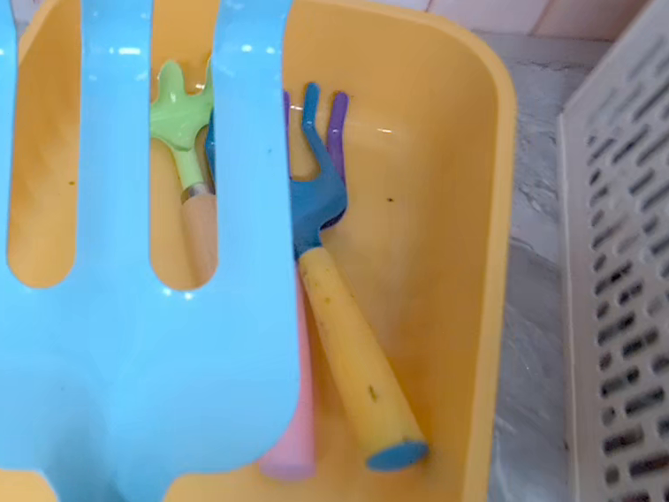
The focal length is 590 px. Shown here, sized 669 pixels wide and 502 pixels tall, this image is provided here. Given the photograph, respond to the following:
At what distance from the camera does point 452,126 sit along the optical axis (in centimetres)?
36.7

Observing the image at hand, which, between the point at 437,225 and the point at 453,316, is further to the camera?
the point at 437,225

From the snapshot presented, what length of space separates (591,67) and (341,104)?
166 mm

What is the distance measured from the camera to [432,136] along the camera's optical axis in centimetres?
38.1

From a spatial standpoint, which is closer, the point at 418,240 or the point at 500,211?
the point at 500,211

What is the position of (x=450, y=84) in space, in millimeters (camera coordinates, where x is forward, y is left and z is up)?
(357, -53, 81)

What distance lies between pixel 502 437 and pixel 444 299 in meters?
0.068

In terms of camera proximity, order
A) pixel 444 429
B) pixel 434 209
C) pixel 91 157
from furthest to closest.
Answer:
pixel 434 209
pixel 444 429
pixel 91 157

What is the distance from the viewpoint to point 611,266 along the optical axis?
0.350 meters

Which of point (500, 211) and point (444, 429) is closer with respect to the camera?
point (444, 429)

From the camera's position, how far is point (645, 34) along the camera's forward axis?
378 millimetres

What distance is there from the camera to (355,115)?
0.387 m

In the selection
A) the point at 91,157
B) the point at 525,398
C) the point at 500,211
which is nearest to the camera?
the point at 91,157

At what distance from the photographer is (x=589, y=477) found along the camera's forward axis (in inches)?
12.57

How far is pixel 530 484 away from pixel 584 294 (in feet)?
0.313

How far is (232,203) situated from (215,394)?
3.4cm

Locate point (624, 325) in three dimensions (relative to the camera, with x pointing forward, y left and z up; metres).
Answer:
(0.332, -0.120, -0.033)

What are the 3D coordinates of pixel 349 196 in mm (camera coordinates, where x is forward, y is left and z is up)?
(370, -4, 29)

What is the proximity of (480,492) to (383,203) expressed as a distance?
0.167 m

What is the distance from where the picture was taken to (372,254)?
0.354 meters

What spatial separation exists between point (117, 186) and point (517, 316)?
285mm

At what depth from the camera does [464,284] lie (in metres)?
0.302

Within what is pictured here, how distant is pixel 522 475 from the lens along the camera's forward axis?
1.053 ft
